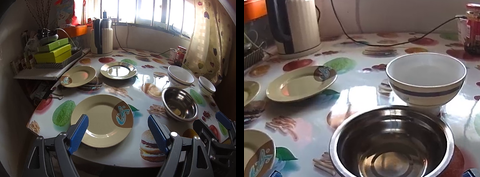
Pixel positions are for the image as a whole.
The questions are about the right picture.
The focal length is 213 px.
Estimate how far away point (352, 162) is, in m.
0.228
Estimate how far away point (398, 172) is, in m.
0.226
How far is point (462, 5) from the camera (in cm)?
64.0
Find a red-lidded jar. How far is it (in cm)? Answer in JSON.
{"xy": [477, 30], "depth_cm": 47.1}
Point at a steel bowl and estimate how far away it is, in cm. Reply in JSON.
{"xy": [392, 149], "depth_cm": 25.5}
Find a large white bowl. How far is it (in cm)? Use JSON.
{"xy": [426, 78], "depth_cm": 30.8}
